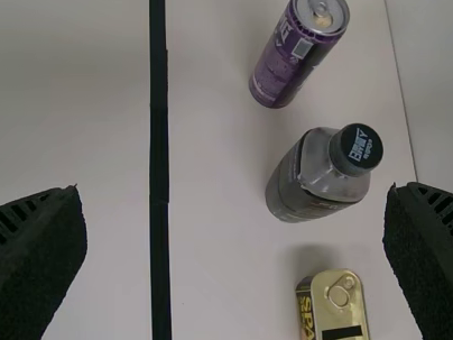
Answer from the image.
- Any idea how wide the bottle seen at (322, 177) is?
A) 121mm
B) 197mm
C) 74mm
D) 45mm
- C
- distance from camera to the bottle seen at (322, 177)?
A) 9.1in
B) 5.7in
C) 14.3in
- C
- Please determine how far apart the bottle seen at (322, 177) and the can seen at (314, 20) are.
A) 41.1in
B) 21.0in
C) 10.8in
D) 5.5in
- D
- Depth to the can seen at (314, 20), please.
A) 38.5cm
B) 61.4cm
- A
